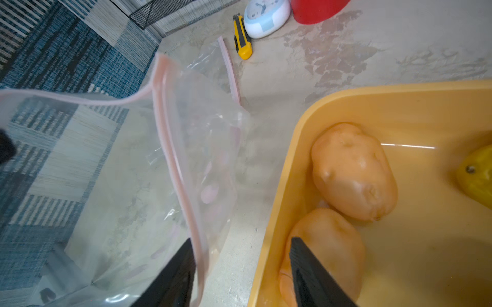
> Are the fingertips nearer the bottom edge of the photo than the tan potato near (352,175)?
yes
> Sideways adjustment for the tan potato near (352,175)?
right by 10.0 centimeters
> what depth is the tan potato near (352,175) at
approx. 15.9 centimeters
